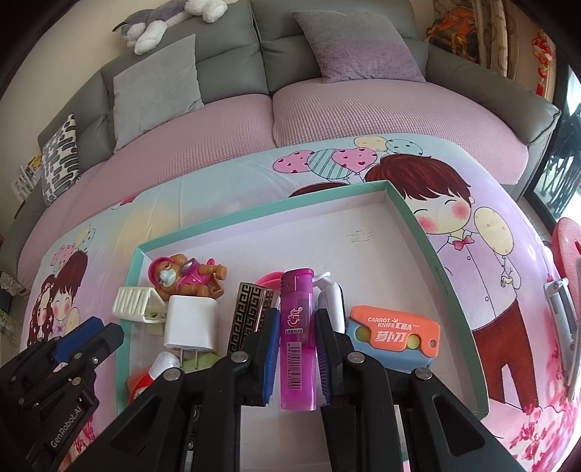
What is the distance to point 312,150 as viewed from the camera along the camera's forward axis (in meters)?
0.308

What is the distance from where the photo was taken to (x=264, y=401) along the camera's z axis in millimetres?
65

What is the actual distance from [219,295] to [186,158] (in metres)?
0.352

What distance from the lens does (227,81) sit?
62.9 centimetres

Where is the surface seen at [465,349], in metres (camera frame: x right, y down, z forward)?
(0.128, 0.070, 0.119)

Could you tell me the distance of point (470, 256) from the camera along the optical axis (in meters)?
0.167

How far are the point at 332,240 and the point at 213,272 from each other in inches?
4.45

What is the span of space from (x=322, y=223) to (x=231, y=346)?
144 mm

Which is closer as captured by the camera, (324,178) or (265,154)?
(324,178)

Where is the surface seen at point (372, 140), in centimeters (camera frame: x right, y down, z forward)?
(12.3, -18.3, 30.5)

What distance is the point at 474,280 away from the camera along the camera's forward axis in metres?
0.154

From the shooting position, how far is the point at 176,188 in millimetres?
315

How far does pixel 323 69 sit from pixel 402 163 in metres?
0.564

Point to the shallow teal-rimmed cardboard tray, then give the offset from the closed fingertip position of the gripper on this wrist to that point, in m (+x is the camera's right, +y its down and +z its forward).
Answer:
(410, 214), offset (0.104, -0.075, 0.052)

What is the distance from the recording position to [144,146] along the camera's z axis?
19.85 inches

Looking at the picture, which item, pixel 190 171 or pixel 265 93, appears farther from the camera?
pixel 265 93

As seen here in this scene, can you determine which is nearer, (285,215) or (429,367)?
(429,367)

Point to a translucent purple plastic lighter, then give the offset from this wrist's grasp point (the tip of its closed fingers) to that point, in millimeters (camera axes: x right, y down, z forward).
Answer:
(296, 337), offset (0, 5, -19)

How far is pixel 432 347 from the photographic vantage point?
4.90 inches
